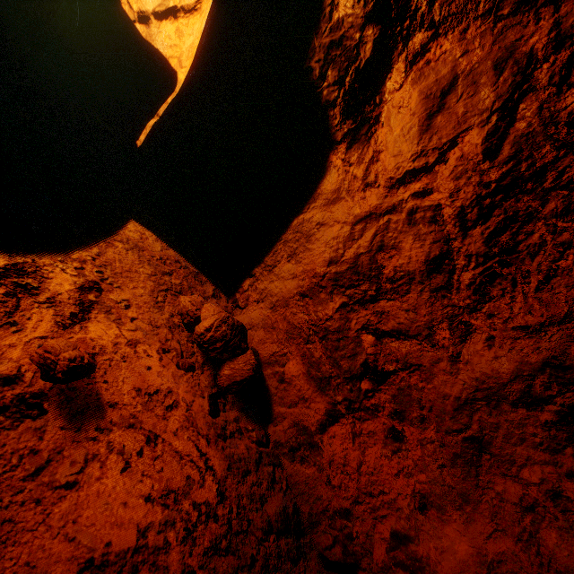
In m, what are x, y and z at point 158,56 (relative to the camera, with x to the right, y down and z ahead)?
(-1.00, -1.79, 2.23)

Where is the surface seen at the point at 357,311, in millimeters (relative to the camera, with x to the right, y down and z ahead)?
(363, 127, 1479)

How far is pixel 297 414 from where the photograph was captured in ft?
4.98

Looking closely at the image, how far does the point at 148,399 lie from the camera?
1108 mm

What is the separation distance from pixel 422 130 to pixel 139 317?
5.38 ft

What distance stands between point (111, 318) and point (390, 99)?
1.70 meters

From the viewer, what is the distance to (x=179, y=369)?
1354mm

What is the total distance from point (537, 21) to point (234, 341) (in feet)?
6.37

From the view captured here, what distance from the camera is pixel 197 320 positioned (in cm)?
154

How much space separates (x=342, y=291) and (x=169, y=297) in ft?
3.15

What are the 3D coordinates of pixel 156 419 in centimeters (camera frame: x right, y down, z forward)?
(-50, 50, 109)

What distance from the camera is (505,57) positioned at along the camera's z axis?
4.01 feet

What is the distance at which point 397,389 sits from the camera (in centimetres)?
134

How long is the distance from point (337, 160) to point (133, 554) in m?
1.86

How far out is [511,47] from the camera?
1.21 meters

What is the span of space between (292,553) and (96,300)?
1.31m

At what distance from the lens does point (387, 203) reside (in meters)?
1.50

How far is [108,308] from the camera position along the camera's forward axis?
4.18 ft

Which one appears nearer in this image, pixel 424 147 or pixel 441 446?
pixel 441 446

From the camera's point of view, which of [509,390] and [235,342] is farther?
[235,342]

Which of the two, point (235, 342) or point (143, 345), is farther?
point (235, 342)
